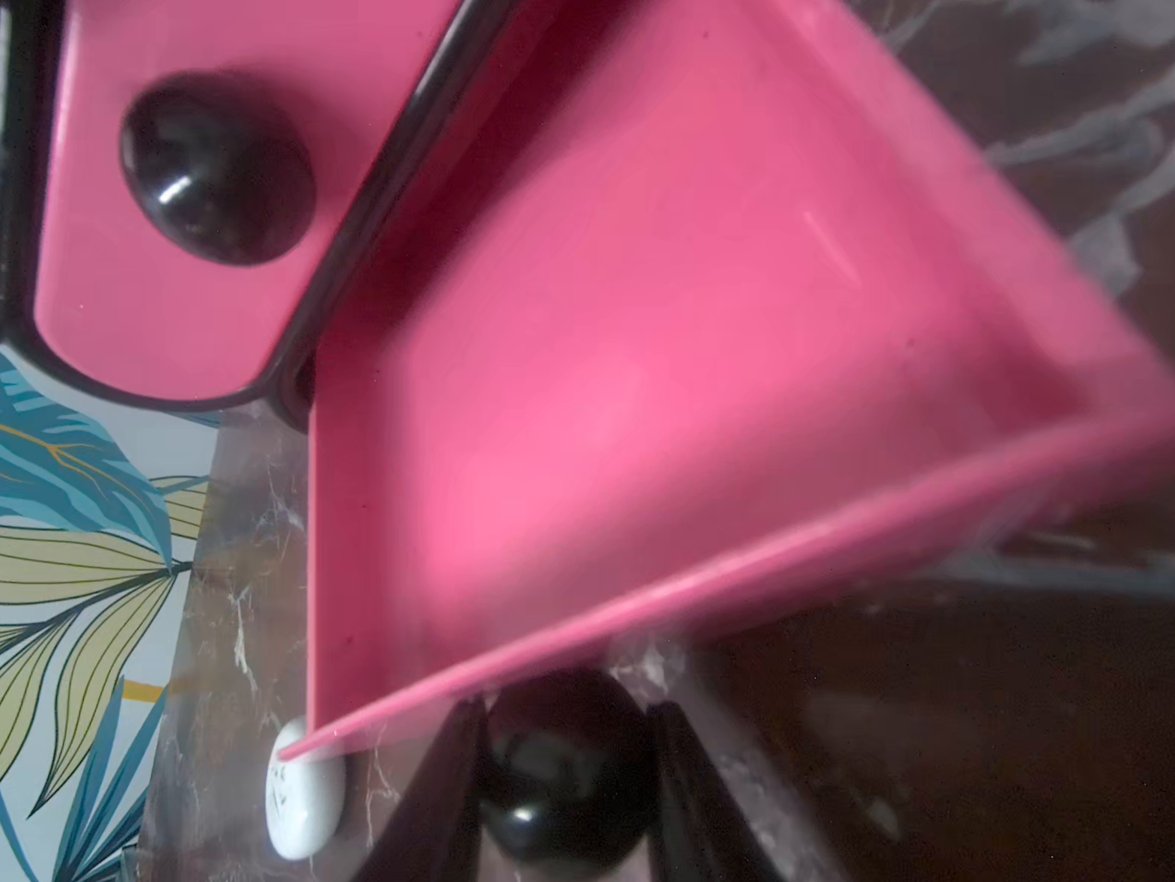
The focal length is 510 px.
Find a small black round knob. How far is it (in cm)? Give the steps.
Location: (211, 150)
Edges: (145, 213), (292, 126)
Apparent span = sqrt((292 - 145)^2 + (213 - 126)^2) = 171 px
Actual span: about 2.9 cm
Distance = focal length * actual span / apparent span = 510 * 2.9 / 171 = 8.6 cm
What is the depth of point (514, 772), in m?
0.08
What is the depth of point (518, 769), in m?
0.08
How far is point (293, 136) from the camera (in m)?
0.10
